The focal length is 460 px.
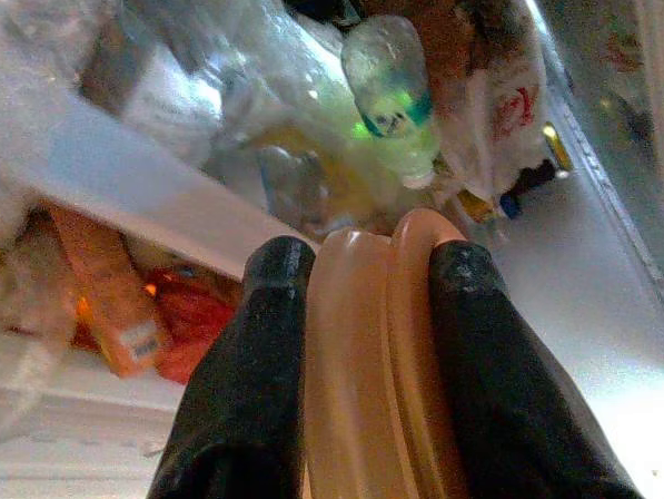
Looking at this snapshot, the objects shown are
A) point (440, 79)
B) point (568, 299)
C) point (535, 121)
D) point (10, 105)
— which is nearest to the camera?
point (10, 105)

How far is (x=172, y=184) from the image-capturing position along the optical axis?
0.155m

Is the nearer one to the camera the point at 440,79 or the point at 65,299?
the point at 65,299

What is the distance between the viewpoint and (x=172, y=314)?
0.372 meters

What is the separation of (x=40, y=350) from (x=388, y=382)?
30.9 cm

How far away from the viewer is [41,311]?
283 mm

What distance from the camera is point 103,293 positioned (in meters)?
0.302

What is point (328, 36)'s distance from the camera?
30.8cm

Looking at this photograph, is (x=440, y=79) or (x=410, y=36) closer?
(x=410, y=36)

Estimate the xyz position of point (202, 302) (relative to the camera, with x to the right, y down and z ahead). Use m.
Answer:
(-0.109, 0.045, 0.381)

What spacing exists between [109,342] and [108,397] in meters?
0.064

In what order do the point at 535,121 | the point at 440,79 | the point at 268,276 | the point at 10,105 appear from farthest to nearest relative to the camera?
the point at 535,121 → the point at 440,79 → the point at 10,105 → the point at 268,276

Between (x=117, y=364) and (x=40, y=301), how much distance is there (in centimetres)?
7.2

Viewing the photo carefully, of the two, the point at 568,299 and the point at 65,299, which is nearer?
the point at 65,299

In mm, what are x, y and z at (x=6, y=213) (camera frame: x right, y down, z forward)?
(-176, -20, 241)

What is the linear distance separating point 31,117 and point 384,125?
239 millimetres

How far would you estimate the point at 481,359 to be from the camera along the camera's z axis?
61 mm

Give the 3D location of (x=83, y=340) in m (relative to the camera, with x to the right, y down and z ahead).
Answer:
(-0.184, 0.067, 0.333)

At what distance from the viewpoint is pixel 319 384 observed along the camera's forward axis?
7.3 centimetres

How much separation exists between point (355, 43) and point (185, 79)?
0.399 feet

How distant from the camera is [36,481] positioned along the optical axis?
0.531 meters

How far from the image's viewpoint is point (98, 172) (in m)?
0.132

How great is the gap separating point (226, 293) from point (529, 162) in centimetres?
32.2
